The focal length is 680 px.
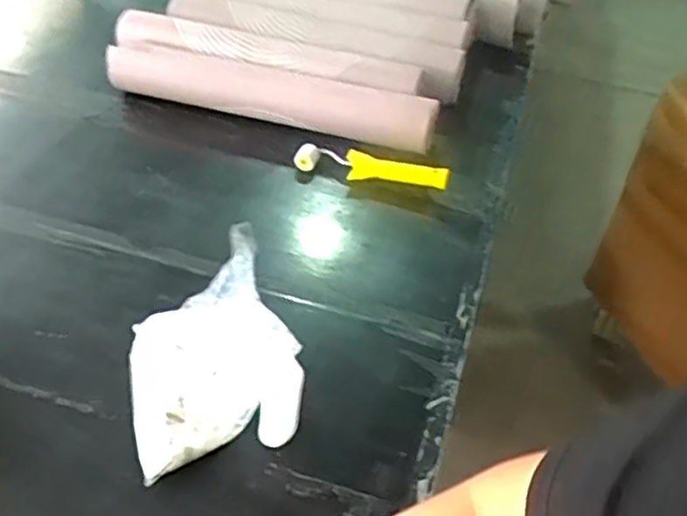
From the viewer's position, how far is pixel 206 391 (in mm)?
594

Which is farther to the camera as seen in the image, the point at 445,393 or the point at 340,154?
the point at 340,154

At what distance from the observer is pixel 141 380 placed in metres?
0.643

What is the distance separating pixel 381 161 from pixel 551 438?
148.6 centimetres

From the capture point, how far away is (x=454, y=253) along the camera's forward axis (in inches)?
33.27

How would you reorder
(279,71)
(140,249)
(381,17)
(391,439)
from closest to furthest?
1. (391,439)
2. (140,249)
3. (279,71)
4. (381,17)

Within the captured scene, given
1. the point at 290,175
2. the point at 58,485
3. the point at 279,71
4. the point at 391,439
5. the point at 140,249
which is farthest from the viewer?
the point at 279,71

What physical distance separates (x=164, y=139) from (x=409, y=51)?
1.400ft

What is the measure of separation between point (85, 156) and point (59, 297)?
0.286 metres

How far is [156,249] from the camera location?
82.0 centimetres

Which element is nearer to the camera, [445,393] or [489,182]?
[445,393]

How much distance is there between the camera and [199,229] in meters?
0.860

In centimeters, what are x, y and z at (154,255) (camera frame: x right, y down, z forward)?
(-22.2, -0.3, 80.4)

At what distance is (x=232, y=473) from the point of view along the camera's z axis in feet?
1.939

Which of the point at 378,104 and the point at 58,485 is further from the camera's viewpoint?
the point at 378,104

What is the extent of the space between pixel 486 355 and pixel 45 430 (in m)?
1.635

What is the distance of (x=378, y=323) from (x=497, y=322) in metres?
1.642

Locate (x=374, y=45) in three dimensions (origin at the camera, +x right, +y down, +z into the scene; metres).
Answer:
(0.049, -0.337, 1.083)

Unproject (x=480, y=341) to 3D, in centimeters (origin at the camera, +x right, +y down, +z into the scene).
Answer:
(42.2, 25.7, 211.0)

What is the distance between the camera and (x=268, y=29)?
3.718ft

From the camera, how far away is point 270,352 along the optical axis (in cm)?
58.2

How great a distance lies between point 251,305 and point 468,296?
0.280 metres

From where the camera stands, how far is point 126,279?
77.5cm
